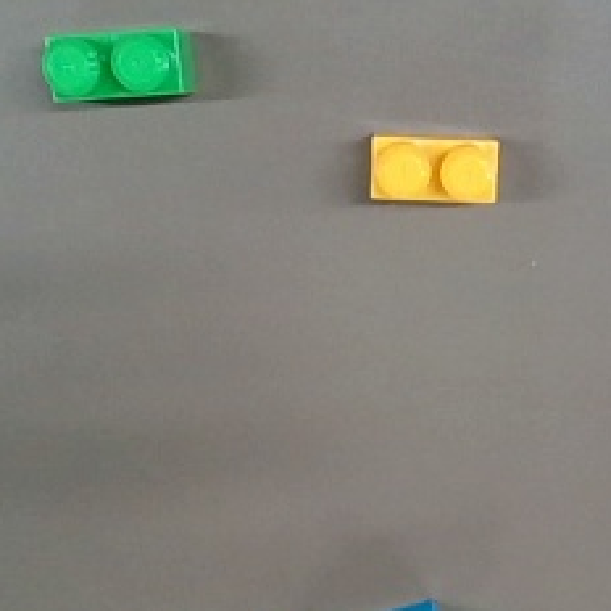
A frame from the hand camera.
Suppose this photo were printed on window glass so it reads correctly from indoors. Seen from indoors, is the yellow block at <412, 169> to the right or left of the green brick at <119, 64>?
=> right
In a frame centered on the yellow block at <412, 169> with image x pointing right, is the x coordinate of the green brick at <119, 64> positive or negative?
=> negative
